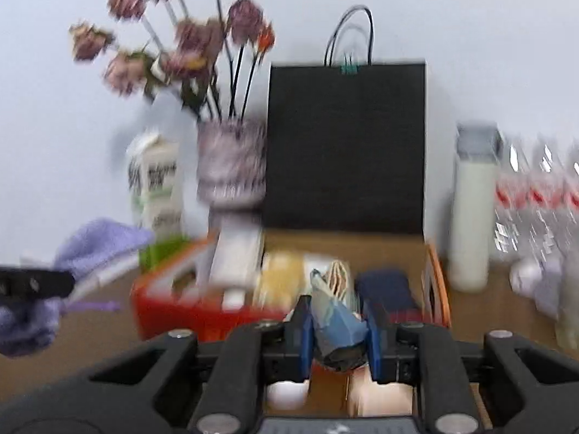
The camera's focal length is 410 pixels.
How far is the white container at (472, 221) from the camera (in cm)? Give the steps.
Real span ≈ 6.0 cm
Edge pixels: (452, 205), (494, 209)
Apparent span = √((494 − 452)² + (209 − 205)²) = 42 px
Depth = focal length × real span ÷ apparent span = 410 × 6.0 ÷ 42 = 58.6 cm
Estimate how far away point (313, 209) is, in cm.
63.1
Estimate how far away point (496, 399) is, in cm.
7.4
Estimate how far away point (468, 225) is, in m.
0.541
